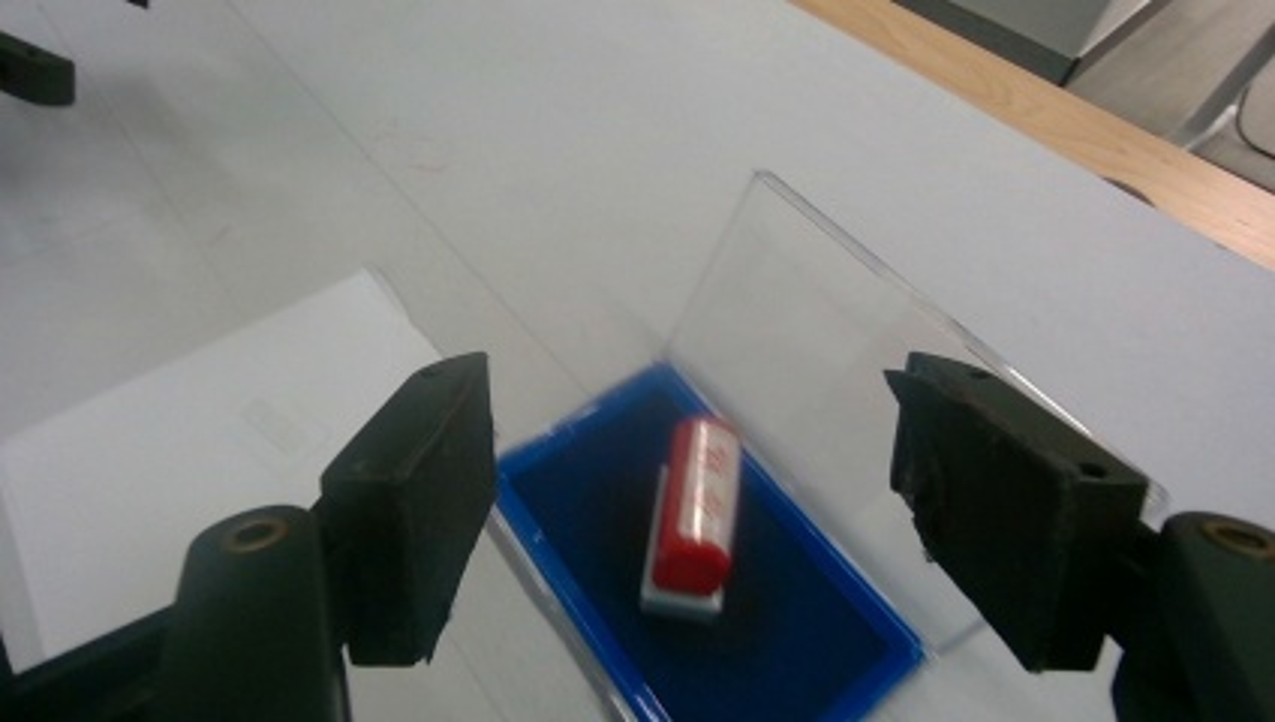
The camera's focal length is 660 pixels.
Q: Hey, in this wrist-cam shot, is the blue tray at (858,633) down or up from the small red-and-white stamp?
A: down
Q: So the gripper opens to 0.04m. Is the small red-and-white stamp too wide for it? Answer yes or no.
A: no
